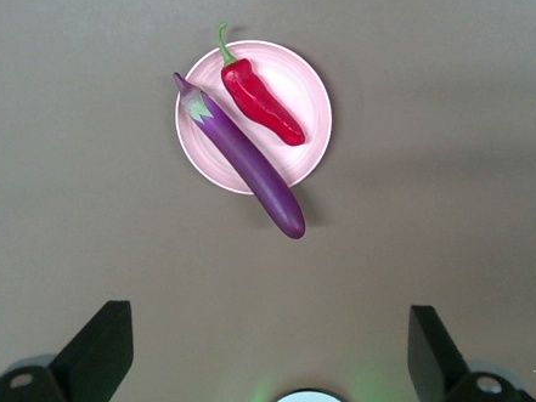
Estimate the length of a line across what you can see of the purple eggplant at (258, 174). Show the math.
Physical size ~ 25.0 cm
Opposite edges: (176, 73), (304, 232)
Size in the image = sqrt((304 - 176)**2 + (232 - 73)**2) = 204 px
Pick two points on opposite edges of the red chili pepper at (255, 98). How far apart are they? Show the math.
Physical size ~ 14.9 cm
Opposite edges: (218, 47), (290, 145)
Size in the image = sqrt((290 - 218)**2 + (145 - 47)**2) = 122 px
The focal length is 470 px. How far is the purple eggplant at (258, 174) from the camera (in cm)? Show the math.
Distance from the camera = focal length * physical size / size in the image = 470 * 25.0 / 204 = 57.6 cm
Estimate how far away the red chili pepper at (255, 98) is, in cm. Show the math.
Distance from the camera = focal length * physical size / size in the image = 470 * 14.9 / 122 = 57.4 cm
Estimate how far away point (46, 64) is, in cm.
61.0
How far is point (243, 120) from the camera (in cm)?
61.7
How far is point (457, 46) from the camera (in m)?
0.59
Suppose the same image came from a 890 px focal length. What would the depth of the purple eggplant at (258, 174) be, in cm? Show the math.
Distance from the camera = focal length * physical size / size in the image = 890 * 25.0 / 204 = 109.1 cm
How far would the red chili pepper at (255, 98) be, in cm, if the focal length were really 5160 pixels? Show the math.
Distance from the camera = focal length * physical size / size in the image = 5160 * 14.9 / 122 = 630.2 cm
